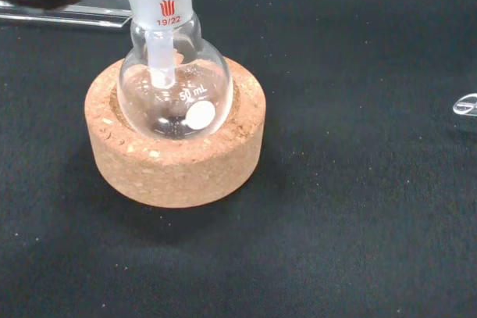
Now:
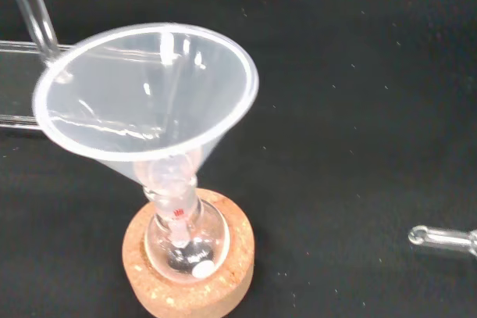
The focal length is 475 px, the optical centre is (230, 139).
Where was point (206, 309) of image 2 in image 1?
[205, 168]
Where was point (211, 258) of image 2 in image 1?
[212, 102]
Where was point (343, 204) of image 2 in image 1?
[363, 86]
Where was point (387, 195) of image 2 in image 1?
[413, 78]
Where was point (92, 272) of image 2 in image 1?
[40, 152]
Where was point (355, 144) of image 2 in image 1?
[367, 35]
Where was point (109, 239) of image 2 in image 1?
[64, 119]
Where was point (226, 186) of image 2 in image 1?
hidden
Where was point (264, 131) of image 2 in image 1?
[258, 22]
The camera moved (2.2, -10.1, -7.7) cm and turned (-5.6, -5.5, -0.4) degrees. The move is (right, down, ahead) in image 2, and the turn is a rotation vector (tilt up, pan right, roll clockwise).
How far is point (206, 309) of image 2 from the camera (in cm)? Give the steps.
Same point in image 1: (205, 168)
Lens distortion: small
Without the rotation = (205, 168) rotated by (5.6, 5.5, 0.4) degrees = (251, 121)
Parallax in y = 121 - 309 = -188 px
Pixels from centre = 121 - 139 = -18 px
Depth = (focal length * move down - pixels from centre * move ahead) / parallax = (475 * (-10.1) - (-18) * (-7.7)) / (-188) = (-4797.5 - 138.6) / (-188) = -4936.1 / (-188) = 26.3 cm
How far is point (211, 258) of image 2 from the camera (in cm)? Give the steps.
Same point in image 1: (212, 102)
Lens distortion: small
Without the rotation = (212, 102) rotated by (5.6, 5.5, 0.4) degrees = (258, 55)
Parallax in y = 55 - 258 = -203 px
Pixels from centre = 55 - 139 = -84 px
Depth = (focal length * move down - pixels from centre * move ahead) / parallax = (475 * (-10.1) - (-84) * (-7.7)) / (-203) = (-4797.5 - 646.8) / (-203) = -5444.3 / (-203) = 26.8 cm
